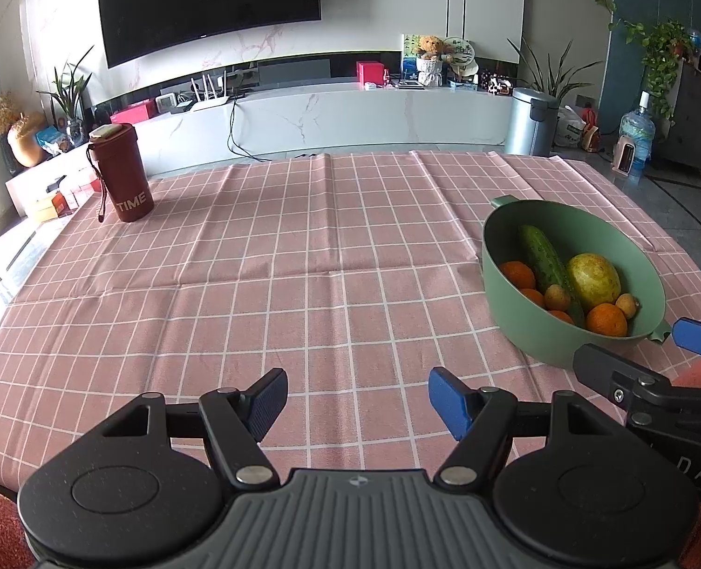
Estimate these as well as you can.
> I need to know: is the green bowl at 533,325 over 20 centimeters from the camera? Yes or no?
Yes.
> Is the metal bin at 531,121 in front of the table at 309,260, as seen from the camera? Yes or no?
No.
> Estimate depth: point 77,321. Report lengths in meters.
0.336 meters.
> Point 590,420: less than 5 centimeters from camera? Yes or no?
No.
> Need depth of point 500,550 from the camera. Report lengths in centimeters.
3.9 centimeters.
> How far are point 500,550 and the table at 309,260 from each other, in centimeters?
36.8 centimeters.
